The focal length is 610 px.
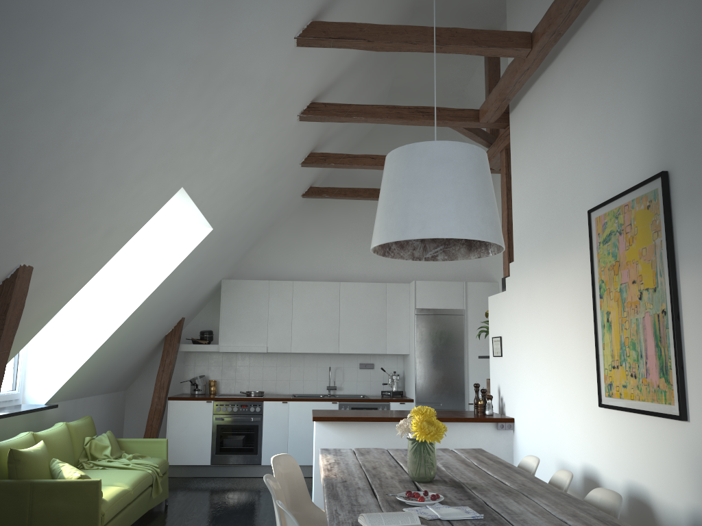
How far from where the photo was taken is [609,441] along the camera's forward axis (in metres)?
3.48

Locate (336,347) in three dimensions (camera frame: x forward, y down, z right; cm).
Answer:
(765, 107, -18)

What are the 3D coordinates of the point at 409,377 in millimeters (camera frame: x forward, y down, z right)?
(7688, 1452, 741)

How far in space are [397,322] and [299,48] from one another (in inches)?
168

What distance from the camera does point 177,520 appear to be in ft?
17.1

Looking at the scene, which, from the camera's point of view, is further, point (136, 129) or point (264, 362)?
point (264, 362)

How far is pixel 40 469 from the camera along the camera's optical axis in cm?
398

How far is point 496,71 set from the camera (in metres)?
6.21

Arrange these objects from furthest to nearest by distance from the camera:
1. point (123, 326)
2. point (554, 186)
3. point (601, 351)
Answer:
point (123, 326) → point (554, 186) → point (601, 351)

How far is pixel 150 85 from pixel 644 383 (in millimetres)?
2901

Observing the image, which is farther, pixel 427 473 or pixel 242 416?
pixel 242 416

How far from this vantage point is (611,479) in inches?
136

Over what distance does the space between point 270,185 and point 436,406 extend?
3.30 m

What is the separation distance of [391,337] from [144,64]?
5.44 m

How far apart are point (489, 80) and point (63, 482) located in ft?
16.9

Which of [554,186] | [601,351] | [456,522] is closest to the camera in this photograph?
[456,522]

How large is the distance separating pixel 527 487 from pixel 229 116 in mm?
2914

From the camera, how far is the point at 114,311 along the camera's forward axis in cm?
557

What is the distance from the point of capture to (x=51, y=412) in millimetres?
5565

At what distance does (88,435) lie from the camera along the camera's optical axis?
5.43 metres

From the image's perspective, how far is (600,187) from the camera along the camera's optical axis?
12.0 ft

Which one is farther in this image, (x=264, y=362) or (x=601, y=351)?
(x=264, y=362)

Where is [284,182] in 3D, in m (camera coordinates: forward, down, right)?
(6.70, -0.89, -0.74)
